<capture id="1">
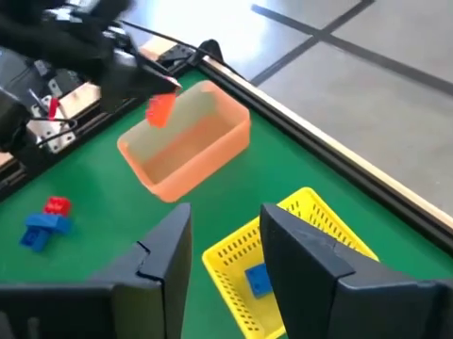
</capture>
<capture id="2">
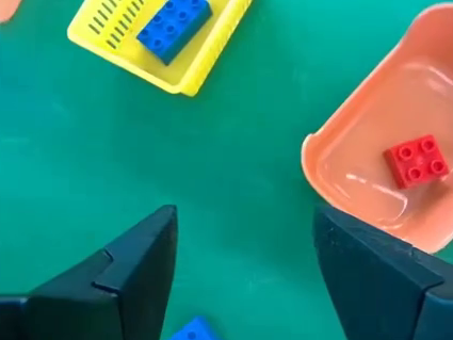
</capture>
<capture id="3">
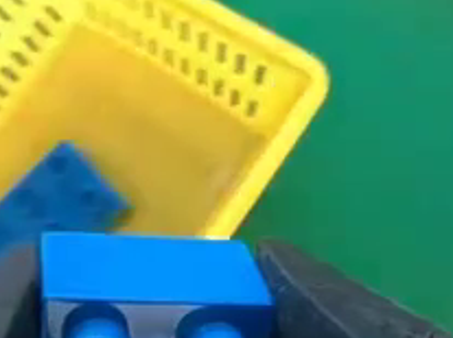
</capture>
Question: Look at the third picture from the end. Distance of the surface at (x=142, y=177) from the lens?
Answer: 0.446 meters

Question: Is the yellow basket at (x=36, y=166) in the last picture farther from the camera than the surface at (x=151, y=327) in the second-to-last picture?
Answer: Yes

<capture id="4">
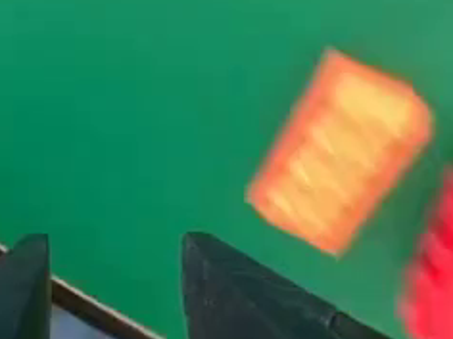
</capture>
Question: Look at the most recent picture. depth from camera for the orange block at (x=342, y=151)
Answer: 0.230 meters

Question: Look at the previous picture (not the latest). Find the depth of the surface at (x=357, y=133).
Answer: 0.268 meters

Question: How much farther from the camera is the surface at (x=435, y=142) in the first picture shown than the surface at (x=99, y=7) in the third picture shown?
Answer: 1.202 meters

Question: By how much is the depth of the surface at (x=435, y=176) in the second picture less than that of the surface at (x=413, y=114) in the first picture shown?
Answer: 1.321 meters

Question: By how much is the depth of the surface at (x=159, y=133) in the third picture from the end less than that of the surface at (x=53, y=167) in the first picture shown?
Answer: 0.263 meters

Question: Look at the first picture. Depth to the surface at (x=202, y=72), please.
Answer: 0.637 meters

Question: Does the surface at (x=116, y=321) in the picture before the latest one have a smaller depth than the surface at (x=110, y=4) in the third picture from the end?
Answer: Yes

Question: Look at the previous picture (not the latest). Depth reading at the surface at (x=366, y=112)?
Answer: 0.269 meters

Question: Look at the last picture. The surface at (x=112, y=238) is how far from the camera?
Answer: 0.311 meters

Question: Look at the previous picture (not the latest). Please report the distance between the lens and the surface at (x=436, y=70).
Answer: 0.271 meters

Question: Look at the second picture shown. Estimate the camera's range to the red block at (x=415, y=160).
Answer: 0.256 meters

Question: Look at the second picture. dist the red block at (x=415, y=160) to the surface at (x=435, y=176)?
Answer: 0.018 meters

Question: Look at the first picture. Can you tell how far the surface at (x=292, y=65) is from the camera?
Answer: 1.956 meters

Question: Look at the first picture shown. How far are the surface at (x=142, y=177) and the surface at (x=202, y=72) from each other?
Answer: 0.295 meters

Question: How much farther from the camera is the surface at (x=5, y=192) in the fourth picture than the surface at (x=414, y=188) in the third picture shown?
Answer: 0.057 meters

